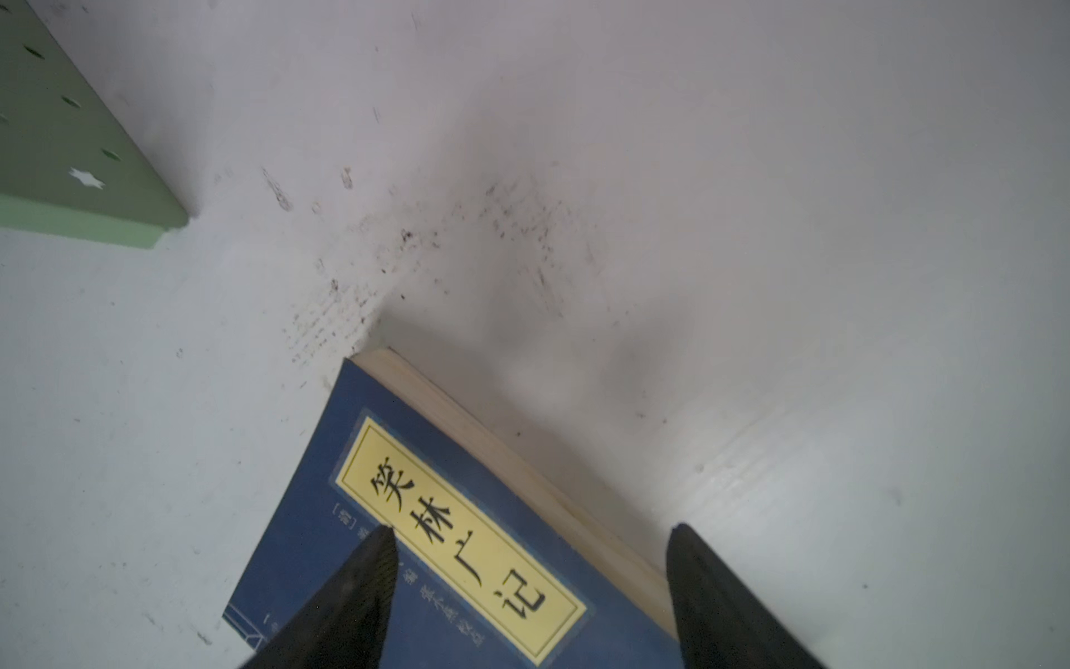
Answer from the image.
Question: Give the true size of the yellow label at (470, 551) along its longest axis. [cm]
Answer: 9cm

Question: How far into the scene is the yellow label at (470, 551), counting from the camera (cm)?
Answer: 13cm

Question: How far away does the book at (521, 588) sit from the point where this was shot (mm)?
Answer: 122mm

